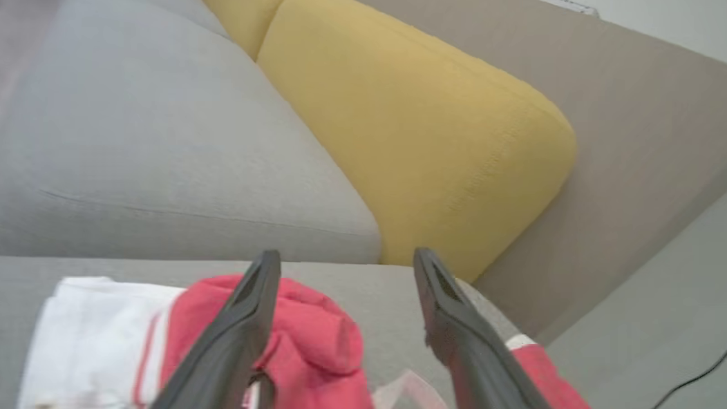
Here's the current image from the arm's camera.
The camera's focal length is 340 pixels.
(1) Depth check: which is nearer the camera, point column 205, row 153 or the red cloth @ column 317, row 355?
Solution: The red cloth @ column 317, row 355.
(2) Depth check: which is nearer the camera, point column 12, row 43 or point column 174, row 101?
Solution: Point column 174, row 101.
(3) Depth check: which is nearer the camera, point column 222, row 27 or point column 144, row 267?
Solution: Point column 144, row 267.
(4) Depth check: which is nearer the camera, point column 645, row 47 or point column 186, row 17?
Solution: Point column 645, row 47.
